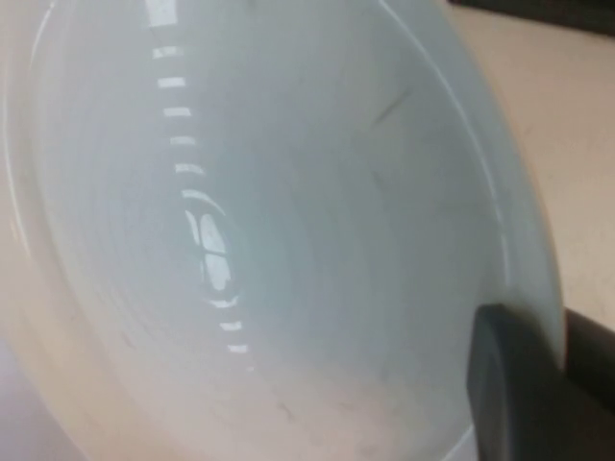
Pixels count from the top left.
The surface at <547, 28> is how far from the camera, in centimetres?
It's roughly 23 centimetres from the lens.
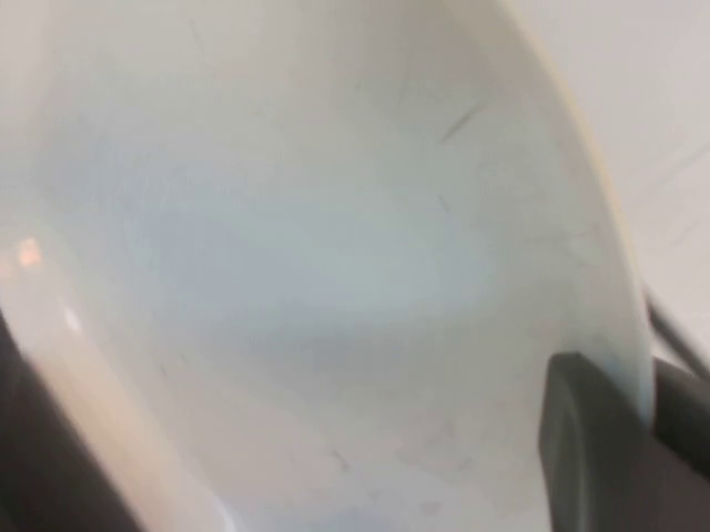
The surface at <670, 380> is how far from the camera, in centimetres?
It's roughly 10 centimetres from the lens.
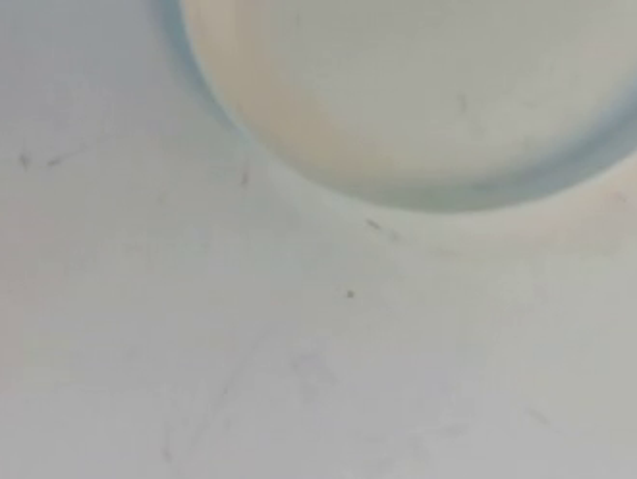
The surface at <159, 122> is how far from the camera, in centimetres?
It's roughly 42 centimetres from the lens.
